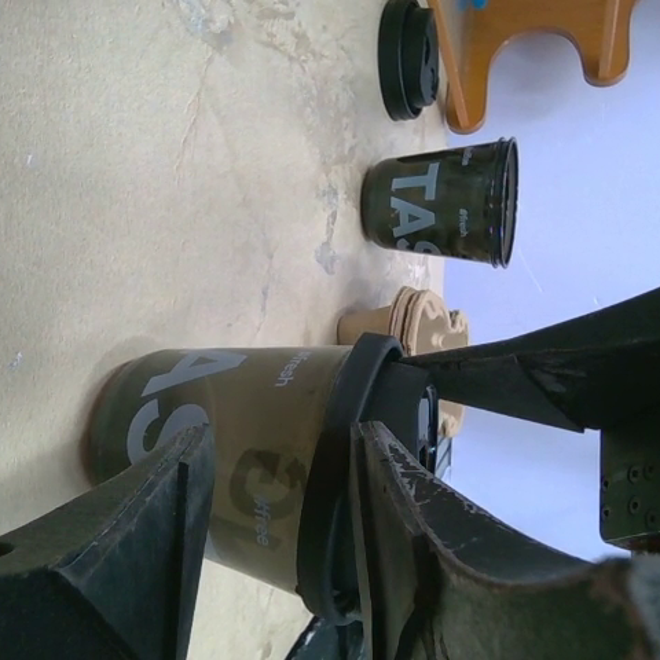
Would a 0.4 m advance of the TCP along its approach vector fall short of the black cup seen at (439, 198)?
a) No b) Yes
Answer: a) No
How far does the black cup seen at (439, 198) sit to either side of the jaws?
a) right 0.091 m b) left 0.091 m
Answer: a) right 0.091 m
